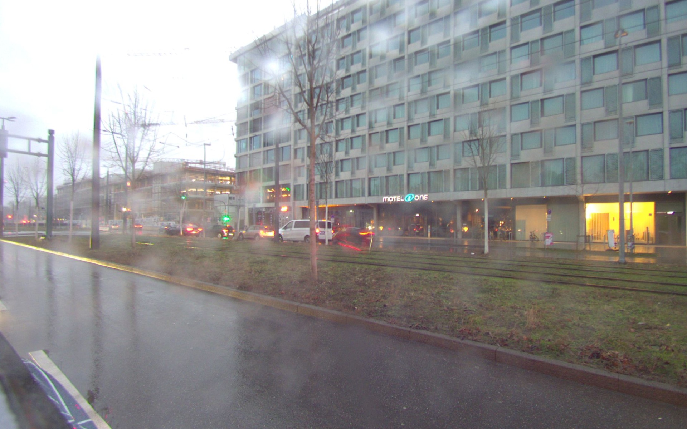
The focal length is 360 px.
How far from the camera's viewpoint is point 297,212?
189 feet

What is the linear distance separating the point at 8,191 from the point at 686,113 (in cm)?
5829

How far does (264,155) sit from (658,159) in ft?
175

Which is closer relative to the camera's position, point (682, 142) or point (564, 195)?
point (682, 142)

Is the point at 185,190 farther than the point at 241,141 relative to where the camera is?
No

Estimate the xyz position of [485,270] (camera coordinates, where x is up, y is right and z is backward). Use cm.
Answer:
(-149, 398, -963)

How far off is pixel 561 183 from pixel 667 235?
846cm

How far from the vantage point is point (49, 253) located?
17.4m

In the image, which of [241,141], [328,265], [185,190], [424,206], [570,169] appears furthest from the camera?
[241,141]

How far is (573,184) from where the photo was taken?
31476mm

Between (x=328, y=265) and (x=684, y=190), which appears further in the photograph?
(x=684, y=190)

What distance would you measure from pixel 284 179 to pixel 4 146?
130 feet

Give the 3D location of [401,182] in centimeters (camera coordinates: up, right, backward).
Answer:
(365, 756, -4280)

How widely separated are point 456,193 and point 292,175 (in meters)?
26.7

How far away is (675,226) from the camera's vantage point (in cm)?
2859

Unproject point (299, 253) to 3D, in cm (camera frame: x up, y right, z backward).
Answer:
(-167, -165, -1536)

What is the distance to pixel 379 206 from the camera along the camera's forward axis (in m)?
47.3

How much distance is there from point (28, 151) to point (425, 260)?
2602 centimetres

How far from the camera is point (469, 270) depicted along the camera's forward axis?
9650 millimetres

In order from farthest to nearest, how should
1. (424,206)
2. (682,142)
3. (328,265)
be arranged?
(424,206), (682,142), (328,265)

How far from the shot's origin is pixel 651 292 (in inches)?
257

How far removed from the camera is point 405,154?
42.5m

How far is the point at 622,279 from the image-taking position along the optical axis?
326 inches
